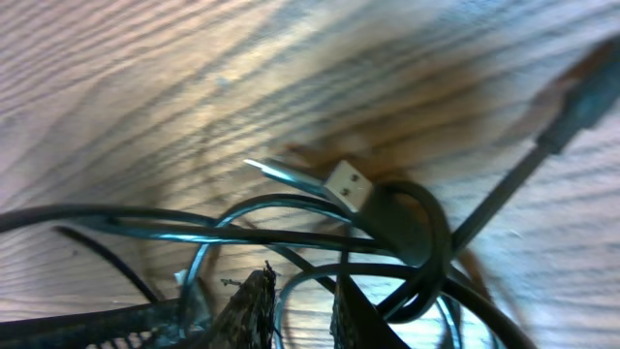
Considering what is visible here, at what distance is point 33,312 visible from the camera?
235 mm

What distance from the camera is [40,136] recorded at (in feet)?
0.555

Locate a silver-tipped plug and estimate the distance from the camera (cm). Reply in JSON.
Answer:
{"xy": [349, 184], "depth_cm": 10.7}

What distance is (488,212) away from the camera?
10.6cm

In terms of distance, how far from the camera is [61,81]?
152mm

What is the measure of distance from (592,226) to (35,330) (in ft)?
0.654

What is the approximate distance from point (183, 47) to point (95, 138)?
73 mm

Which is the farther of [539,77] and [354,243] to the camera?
[354,243]

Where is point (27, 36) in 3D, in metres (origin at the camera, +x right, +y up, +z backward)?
(-0.134, 0.066, -0.150)

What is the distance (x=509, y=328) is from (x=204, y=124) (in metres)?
0.139

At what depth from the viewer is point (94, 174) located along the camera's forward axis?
164 mm

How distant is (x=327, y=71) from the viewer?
10.9cm

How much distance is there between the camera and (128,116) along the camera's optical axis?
145 mm

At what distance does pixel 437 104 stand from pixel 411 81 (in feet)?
0.036

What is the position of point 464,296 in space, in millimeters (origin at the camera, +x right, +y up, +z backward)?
(56, -44, -111)

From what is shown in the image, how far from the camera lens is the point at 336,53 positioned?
0.348 feet

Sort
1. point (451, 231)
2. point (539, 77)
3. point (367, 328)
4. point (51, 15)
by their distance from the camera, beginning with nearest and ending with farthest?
point (367, 328)
point (539, 77)
point (451, 231)
point (51, 15)

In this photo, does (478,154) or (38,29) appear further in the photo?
(38,29)
